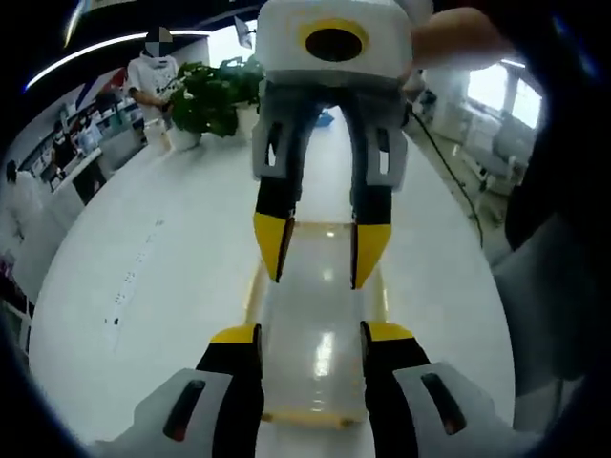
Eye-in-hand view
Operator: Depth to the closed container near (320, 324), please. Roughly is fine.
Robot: Roughly 20 cm.
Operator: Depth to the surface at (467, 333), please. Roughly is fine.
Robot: Roughly 17 cm.
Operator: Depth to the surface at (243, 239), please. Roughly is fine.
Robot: Roughly 29 cm.
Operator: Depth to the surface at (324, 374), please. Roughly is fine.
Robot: Roughly 16 cm.
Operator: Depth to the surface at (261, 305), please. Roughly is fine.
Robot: Roughly 22 cm.
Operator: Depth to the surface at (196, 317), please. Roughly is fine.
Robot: Roughly 20 cm.
